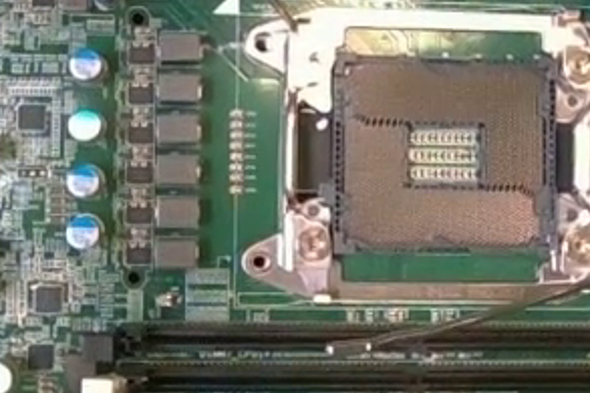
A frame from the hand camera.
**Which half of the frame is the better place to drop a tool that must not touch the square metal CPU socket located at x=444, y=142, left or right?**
left

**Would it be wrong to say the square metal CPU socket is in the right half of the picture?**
no

